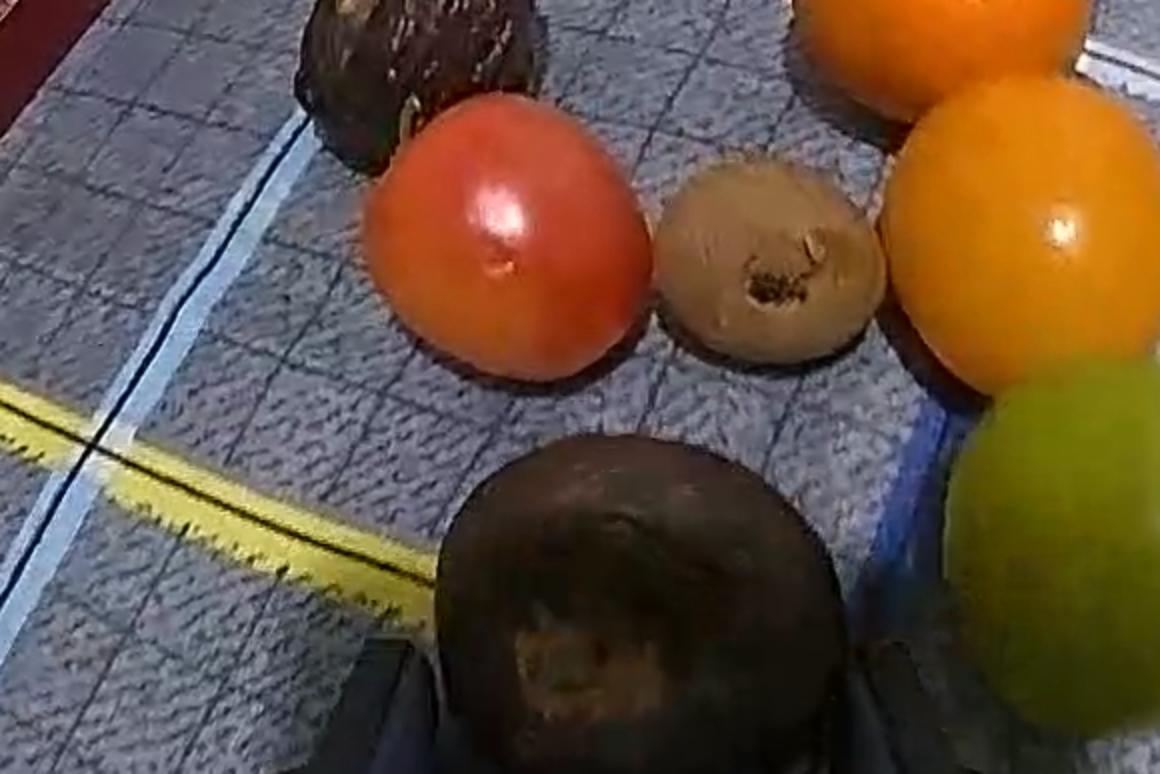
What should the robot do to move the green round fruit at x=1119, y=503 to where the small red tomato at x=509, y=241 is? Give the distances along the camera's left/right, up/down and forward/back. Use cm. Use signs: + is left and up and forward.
(5.6, 2.6, 3.3)
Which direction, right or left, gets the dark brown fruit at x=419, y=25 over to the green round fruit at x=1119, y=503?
right
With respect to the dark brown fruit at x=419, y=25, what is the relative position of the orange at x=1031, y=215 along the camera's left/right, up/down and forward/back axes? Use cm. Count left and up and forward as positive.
(-6.9, -2.8, -3.0)
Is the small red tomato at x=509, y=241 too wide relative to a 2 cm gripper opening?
Yes
